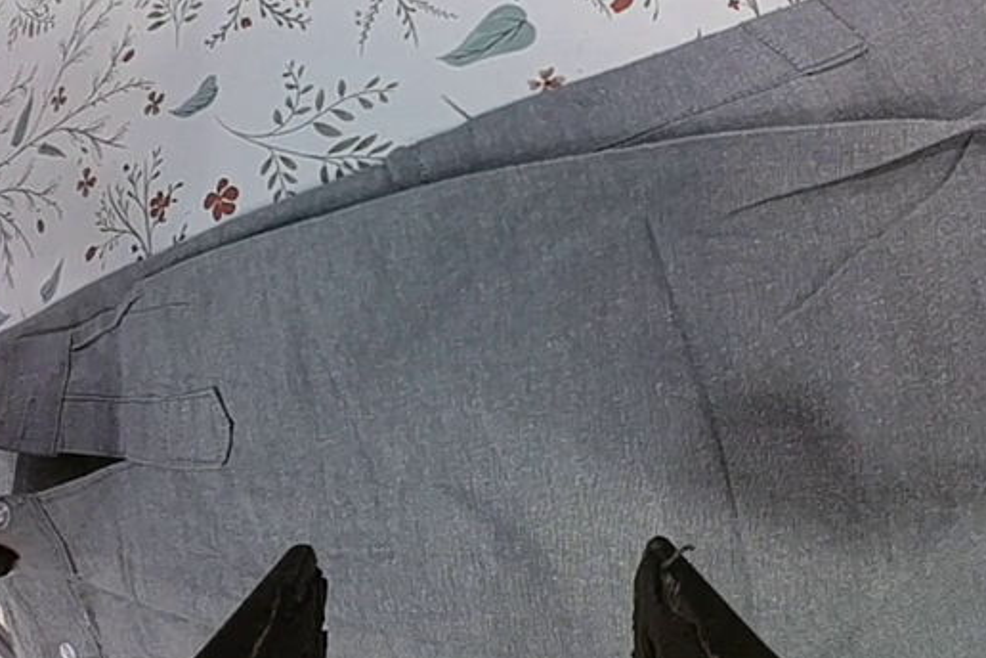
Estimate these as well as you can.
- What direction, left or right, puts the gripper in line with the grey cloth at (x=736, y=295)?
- right
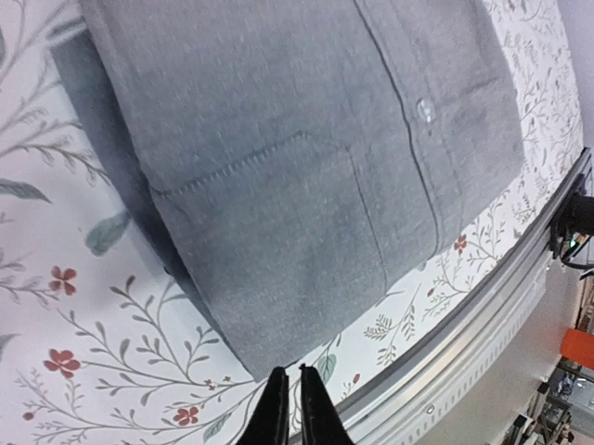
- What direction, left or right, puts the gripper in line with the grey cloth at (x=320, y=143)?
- right
